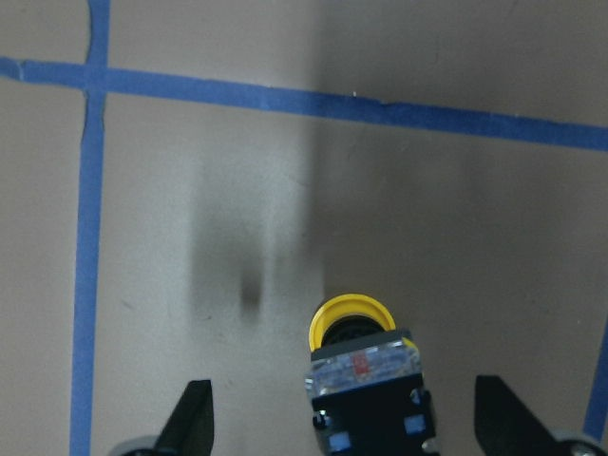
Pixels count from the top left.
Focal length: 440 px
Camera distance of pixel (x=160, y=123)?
Pixel (x=160, y=123) sits about 0.188 m away.
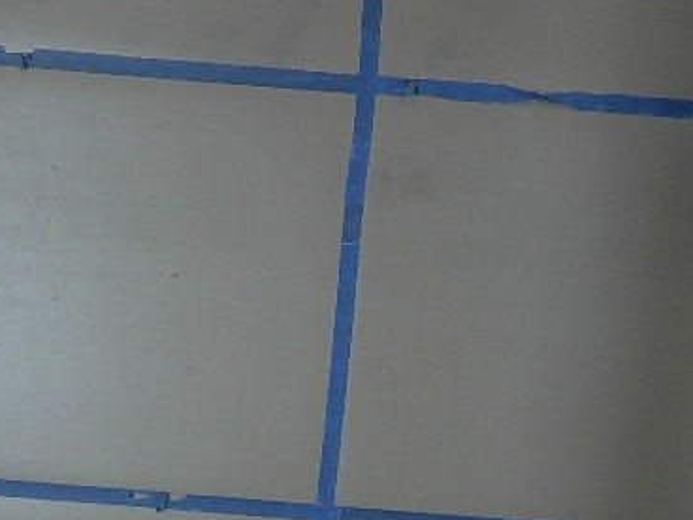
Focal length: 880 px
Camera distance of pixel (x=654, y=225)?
Pixel (x=654, y=225) sits about 0.487 m away.
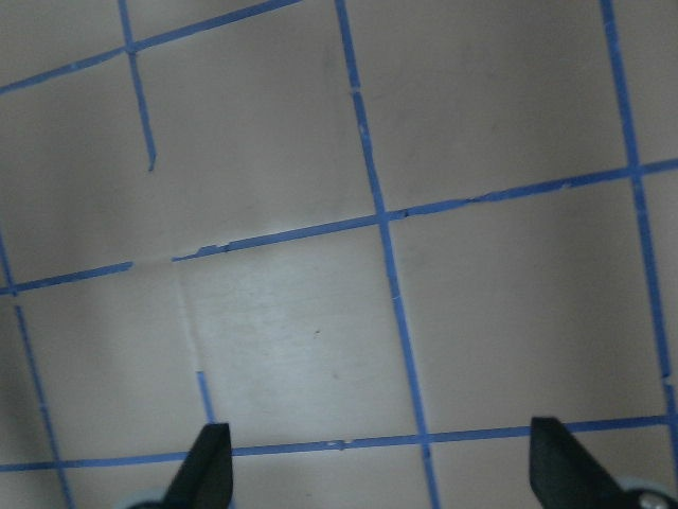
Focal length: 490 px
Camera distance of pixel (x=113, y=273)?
Pixel (x=113, y=273) sits about 0.592 m away.
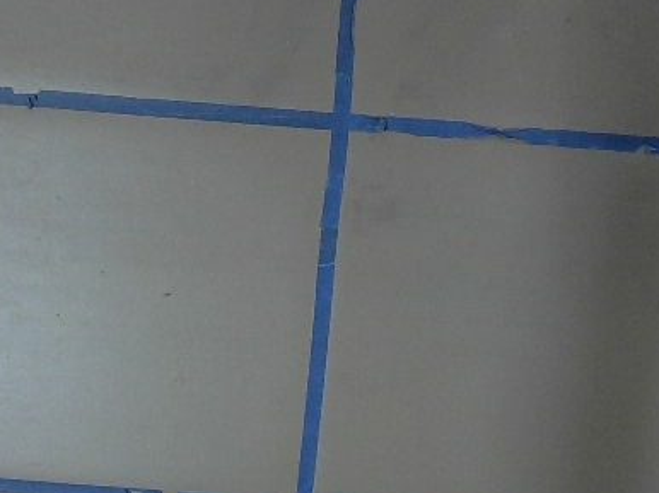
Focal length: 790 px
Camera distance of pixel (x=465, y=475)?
Pixel (x=465, y=475) sits about 0.500 m away.
